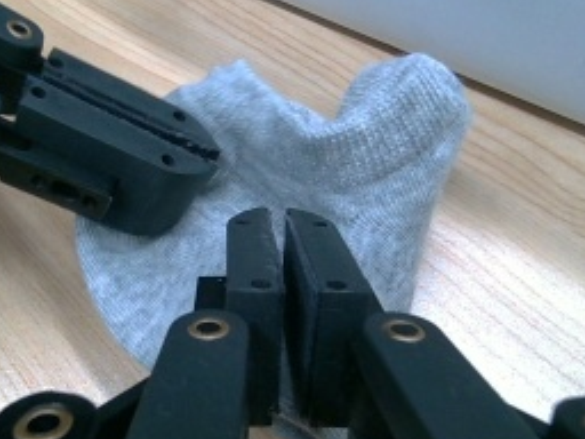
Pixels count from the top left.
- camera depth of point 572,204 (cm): 13.5
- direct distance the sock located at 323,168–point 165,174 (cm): 3.0
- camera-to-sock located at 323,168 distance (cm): 9.6
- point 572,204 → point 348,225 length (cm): 7.1
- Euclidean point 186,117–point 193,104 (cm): 0.4
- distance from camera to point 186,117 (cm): 10.2
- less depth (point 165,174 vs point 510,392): point 165,174
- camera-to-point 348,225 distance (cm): 9.7
